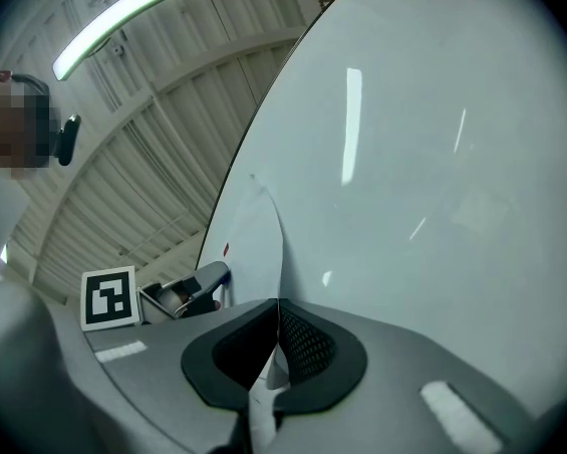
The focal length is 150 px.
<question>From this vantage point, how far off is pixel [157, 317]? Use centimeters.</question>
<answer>roughly 11.3 centimeters</answer>
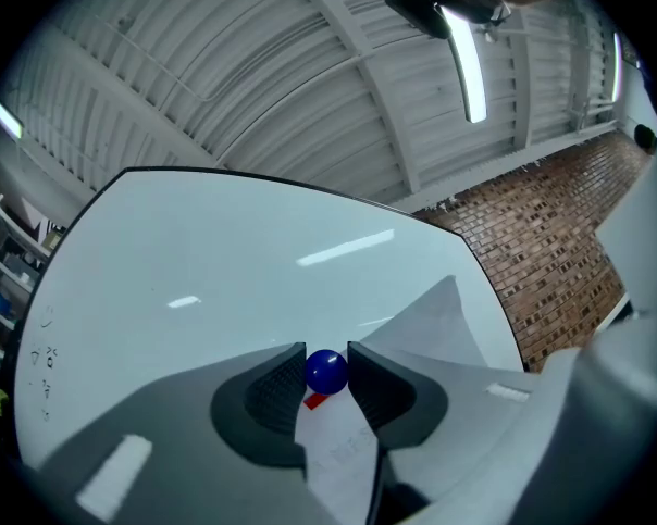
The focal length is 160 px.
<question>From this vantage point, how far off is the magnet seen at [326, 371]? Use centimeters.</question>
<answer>roughly 9.7 centimeters</answer>
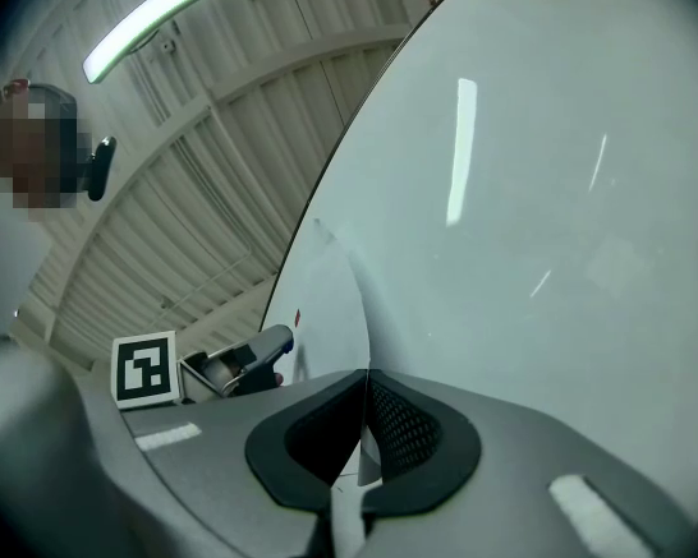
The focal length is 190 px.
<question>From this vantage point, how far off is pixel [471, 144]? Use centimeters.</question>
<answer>roughly 9.7 centimeters</answer>
